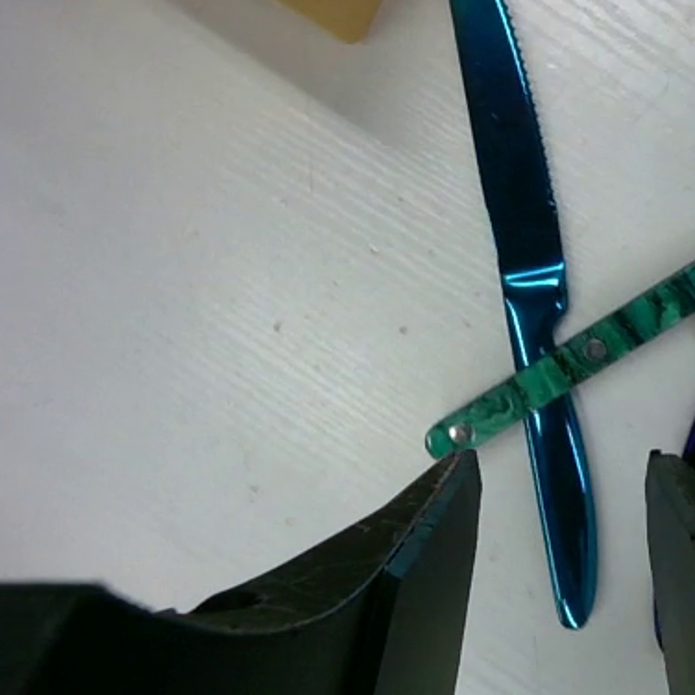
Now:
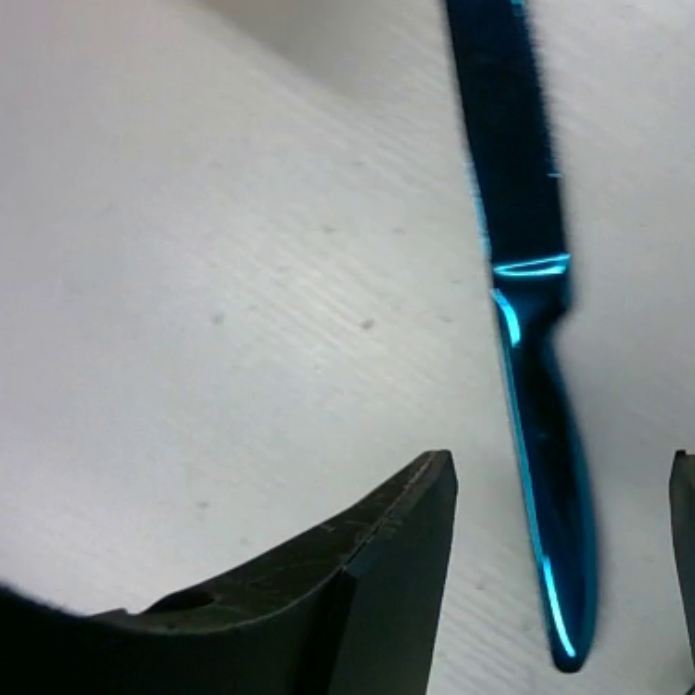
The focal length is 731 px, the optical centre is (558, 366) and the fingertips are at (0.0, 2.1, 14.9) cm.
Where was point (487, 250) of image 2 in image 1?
[499, 265]
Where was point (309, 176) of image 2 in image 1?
[359, 209]
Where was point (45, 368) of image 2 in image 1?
[126, 370]
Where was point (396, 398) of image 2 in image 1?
[424, 391]
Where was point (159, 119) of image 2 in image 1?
[240, 164]
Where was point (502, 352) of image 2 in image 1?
[513, 351]
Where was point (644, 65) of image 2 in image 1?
[625, 122]
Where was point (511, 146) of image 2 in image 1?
[518, 182]
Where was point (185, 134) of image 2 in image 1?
[261, 176]
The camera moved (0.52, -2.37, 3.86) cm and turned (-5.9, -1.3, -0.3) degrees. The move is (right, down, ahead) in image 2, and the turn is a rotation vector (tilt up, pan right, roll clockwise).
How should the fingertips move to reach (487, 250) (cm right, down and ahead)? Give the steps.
Match in image 1: (499, 265)
Lens distortion: small
Corrected for the turn = (499, 265) rotated by (5.9, 1.3, 0.3) degrees = (515, 187)
Shift in y = 187 - 250 = -63 px
Pixels from centre = 187 - 366 = -179 px
Depth = (focal length * move down - pixels from centre * move ahead) / shift = (731 * (-2.37) - (-179) * 3.86) / (-63) = (-1732.47 - (-690.94)) / (-63) = -1041.53 / (-63) = 16.5 cm
Right of the camera = (x - centre x) * depth / focal length = (487 - 558) * 16.5 / 731 = -1.6 cm
Down from the camera = (y - centre y) * depth / focal length = (250 - 366) * 16.5 / 731 = -2.6 cm
From the fingertips = (right, down, depth) - fingertips = (-1.6, -2.6, 16.5) - (0.0, 2.1, 14.9) = (-1.6, -4.7, 1.6) cm
Would the fingertips close on that exact spot? no
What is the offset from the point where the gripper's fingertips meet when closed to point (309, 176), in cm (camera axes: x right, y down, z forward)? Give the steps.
Match in image 1: (359, 209)
Lens distortion: small
Corrected for the turn = (359, 209) rotated by (5.9, 1.3, 0.3) degrees = (372, 128)
Shift in x = 372 - 309 = 63 px
Pixels from centre = 372 - 558 = -186 px
Depth = (focal length * move right - pixels from centre * move ahead) / shift = (731 * 0.52 - (-186) * 3.86) / 63 = (380.12 - (-717.96)) / 63 = 1098.08 / 63 = 17.4 cm
Right of the camera = (x - centre x) * depth / focal length = (309 - 558) * 17.4 / 731 = -5.9 cm
Down from the camera = (y - centre y) * depth / focal length = (176 - 366) * 17.4 / 731 = -4.5 cm
From the fingertips = (right, down, depth) - fingertips = (-5.9, -4.5, 17.4) - (0.0, 2.1, 14.9) = (-5.9, -6.6, 2.5) cm
Would the fingertips close on that exact spot? no
